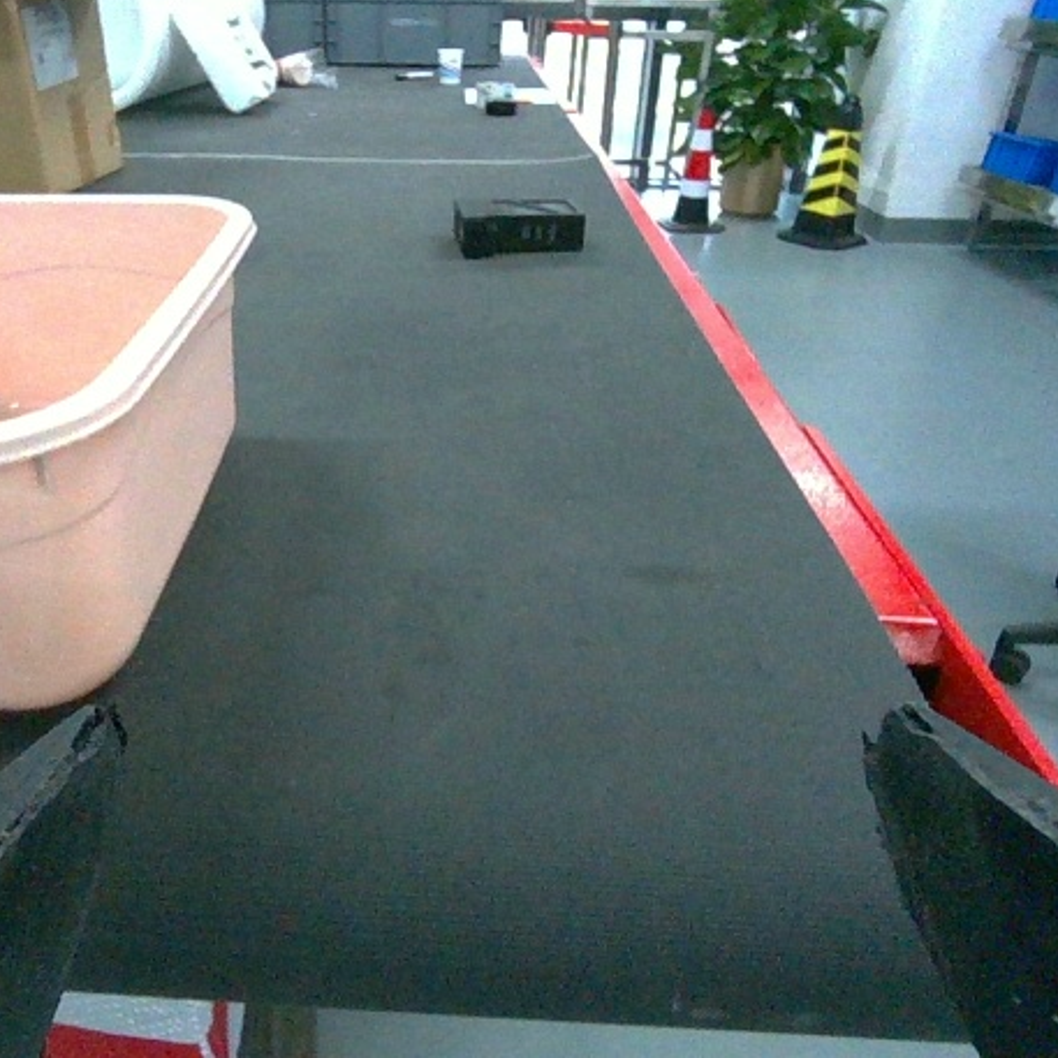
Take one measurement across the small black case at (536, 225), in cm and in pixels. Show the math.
Real size ≈ 14.6 cm
Edges: (453, 231), (585, 222)
Size in pixels = √((585 - 453)² + (231 - 222)²) = 132 px
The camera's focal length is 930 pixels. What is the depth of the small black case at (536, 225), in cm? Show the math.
Depth = focal length × real size / size in pixels = 930 × 14.6 / 132 = 102.9 cm
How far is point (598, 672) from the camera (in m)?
0.410
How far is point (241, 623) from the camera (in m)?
0.439
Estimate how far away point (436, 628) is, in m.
0.436
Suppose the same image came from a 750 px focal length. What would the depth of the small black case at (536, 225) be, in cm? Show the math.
Depth = focal length × real size / size in pixels = 750 × 14.6 / 132 = 83.0 cm
